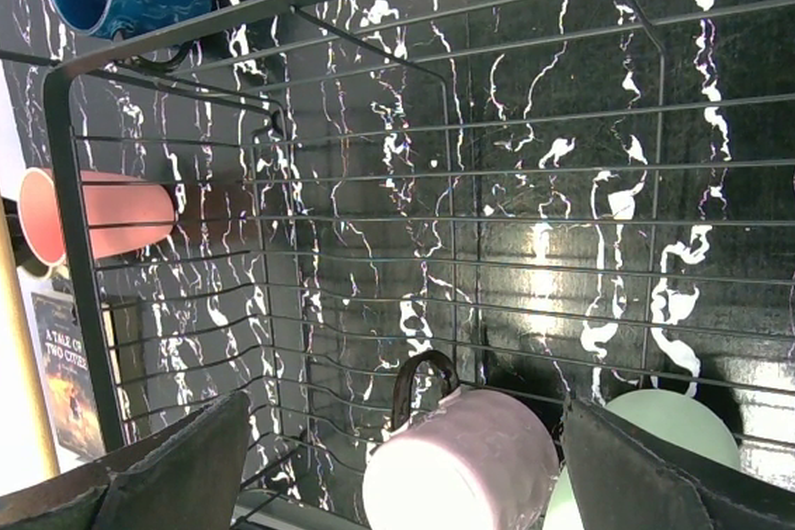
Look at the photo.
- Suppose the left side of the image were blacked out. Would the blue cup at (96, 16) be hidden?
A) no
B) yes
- B
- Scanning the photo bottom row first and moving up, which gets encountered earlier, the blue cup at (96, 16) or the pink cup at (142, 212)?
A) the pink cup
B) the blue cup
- A
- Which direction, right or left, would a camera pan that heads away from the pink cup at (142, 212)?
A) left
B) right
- B
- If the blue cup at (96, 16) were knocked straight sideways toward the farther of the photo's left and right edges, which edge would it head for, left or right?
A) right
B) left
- A
